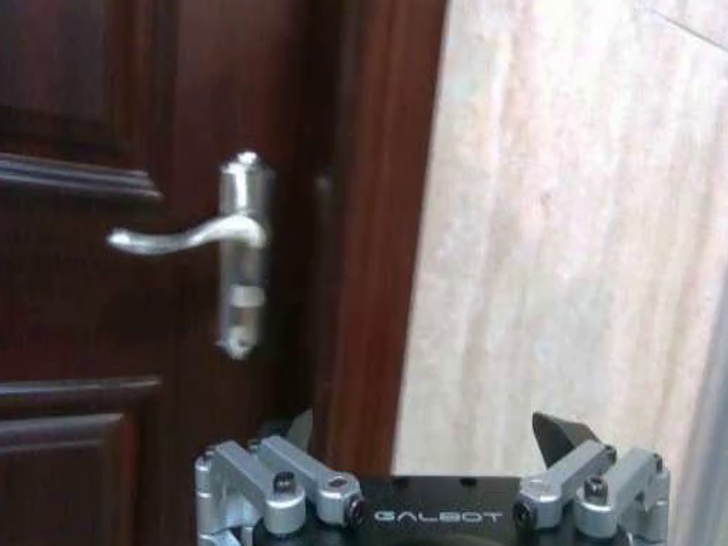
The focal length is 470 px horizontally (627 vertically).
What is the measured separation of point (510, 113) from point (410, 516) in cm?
37.5

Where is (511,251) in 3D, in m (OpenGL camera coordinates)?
(0.155, 0.017, -0.474)

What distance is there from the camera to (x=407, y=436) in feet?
1.559

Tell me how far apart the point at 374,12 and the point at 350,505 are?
0.997 ft

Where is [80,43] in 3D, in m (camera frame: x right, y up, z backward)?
(-0.223, 0.137, -0.385)

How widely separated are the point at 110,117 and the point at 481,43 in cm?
32.6

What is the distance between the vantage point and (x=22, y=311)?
1.344ft

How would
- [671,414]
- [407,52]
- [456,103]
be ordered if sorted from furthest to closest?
[671,414]
[456,103]
[407,52]

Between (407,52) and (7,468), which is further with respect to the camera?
(7,468)

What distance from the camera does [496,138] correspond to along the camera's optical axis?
44.4 centimetres

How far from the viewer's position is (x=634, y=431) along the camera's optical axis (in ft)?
1.947

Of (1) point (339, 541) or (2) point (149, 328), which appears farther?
(2) point (149, 328)

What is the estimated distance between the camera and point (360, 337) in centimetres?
40.8

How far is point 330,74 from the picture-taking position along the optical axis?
401 mm

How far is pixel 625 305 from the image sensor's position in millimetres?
540

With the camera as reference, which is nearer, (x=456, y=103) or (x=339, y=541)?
(x=339, y=541)

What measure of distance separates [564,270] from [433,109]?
222mm

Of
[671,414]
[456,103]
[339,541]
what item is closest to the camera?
[339,541]

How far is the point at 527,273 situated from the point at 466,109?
150mm

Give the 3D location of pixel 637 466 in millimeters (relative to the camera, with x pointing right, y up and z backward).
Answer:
(86, -46, -139)

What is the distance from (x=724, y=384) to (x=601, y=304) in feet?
0.821

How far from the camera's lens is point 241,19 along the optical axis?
0.418m

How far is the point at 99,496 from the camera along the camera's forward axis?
460 mm
